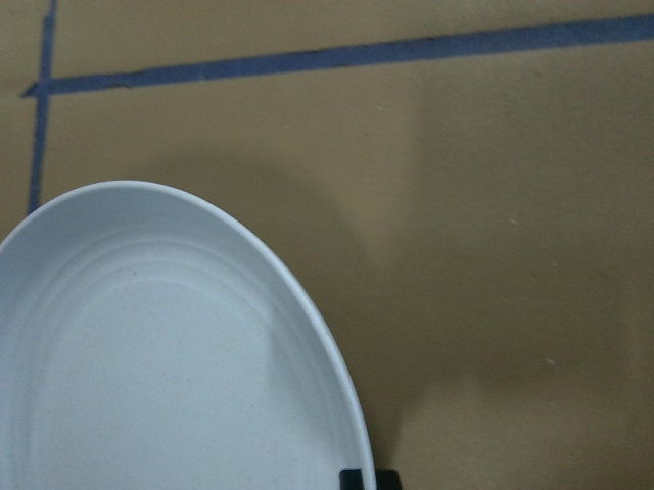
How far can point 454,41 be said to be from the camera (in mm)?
218

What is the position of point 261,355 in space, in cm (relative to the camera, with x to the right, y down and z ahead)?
(-2.8, 4.7, 19.8)

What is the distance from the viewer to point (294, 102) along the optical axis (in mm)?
243

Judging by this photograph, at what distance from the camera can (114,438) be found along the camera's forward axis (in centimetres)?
22.2

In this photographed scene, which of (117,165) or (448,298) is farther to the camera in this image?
(117,165)

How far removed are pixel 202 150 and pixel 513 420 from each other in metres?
0.202

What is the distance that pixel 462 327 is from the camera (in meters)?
0.206

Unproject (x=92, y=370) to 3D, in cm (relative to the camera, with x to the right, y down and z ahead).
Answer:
(-11.4, 6.1, 22.9)

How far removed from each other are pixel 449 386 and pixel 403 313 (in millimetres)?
37

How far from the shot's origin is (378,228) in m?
0.221

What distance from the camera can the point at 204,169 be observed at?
0.256 metres

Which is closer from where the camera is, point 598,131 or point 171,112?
point 598,131

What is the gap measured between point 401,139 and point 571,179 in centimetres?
7.5

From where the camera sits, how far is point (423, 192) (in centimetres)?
21.6

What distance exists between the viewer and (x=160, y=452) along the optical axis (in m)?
0.211

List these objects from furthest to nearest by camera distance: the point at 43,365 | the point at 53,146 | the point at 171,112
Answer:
the point at 53,146, the point at 171,112, the point at 43,365

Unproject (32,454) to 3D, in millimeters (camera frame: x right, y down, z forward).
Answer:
(-151, 108, 239)

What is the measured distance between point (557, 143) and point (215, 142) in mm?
169

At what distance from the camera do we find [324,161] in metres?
0.234

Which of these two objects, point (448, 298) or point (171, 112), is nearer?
point (448, 298)

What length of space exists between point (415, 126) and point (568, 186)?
7.1cm

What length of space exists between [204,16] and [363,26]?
0.097 metres

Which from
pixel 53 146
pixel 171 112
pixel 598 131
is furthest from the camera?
pixel 53 146
